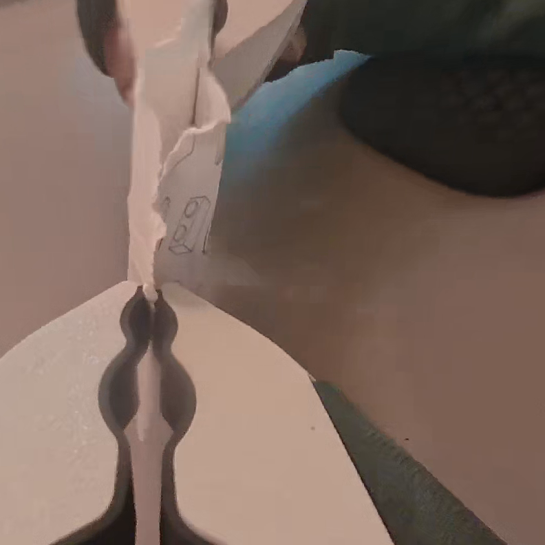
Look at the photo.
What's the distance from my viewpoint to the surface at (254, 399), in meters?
0.090 meters.
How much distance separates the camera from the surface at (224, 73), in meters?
0.173 meters.
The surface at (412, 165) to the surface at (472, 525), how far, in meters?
0.264 meters.
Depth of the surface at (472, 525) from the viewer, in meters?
0.075 meters.
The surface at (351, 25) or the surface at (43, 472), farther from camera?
The surface at (351, 25).
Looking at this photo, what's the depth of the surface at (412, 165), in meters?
0.321 meters.
